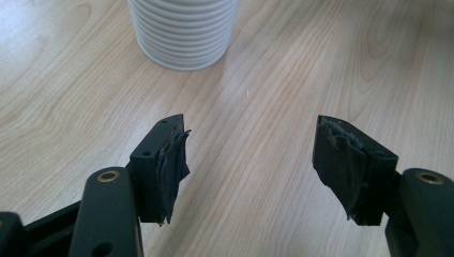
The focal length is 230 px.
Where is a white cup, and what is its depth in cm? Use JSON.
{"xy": [183, 28], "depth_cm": 13.5}
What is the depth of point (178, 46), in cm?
14.9
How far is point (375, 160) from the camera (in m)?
0.07
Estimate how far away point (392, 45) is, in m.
0.22
